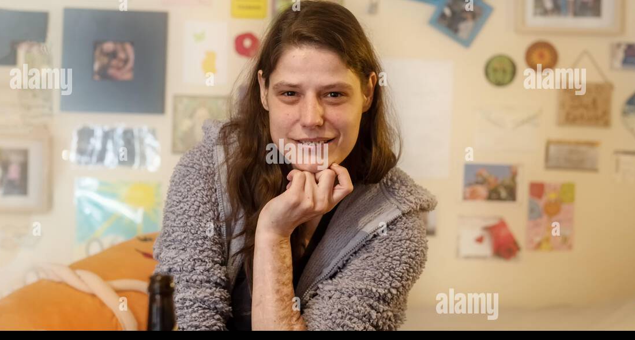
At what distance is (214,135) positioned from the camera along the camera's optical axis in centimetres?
119

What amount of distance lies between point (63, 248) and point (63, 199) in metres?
0.14

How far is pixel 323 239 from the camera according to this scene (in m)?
1.15

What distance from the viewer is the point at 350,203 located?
3.80ft

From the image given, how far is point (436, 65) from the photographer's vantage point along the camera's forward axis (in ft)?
6.30

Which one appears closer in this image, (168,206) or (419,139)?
(168,206)

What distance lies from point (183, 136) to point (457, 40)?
0.84m

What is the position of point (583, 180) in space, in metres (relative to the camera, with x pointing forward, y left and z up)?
(2.02, -0.81, -0.03)

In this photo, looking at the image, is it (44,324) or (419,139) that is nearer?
(44,324)

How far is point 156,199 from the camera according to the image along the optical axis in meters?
1.86

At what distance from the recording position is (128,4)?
5.97ft

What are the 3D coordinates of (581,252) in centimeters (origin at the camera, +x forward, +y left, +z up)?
(204, -81, -25)

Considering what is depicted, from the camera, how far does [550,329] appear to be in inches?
77.2

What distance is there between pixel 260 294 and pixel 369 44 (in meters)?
0.47

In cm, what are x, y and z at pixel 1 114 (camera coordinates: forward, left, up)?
(181, 88, 16)

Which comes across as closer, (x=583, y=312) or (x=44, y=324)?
(x=44, y=324)

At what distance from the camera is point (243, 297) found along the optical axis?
46.1 inches

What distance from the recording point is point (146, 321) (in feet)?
4.65

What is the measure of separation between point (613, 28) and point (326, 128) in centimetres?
130

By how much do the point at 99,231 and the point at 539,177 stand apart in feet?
4.29
